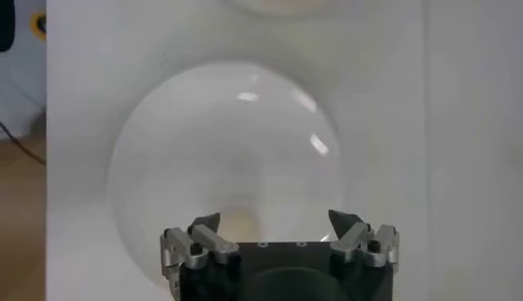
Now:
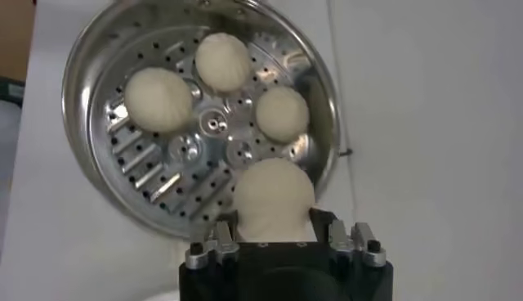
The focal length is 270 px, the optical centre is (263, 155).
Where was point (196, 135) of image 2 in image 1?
out of view
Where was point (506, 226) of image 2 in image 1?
out of view
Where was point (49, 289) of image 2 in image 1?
[102, 45]
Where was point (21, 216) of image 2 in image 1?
out of view
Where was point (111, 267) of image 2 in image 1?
[167, 37]
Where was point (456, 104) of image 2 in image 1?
out of view
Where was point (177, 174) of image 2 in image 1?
out of view
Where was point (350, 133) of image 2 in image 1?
out of view
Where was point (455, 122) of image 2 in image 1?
out of view
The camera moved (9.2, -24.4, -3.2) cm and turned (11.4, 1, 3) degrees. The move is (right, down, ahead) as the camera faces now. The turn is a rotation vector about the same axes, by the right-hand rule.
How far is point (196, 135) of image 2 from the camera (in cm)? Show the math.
Same point in image 1: out of view, so can't triangulate
Estimated depth ≈ 34.3 cm
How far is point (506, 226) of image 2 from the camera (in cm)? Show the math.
Same point in image 1: out of view, so can't triangulate
Estimated depth ≈ 33.6 cm
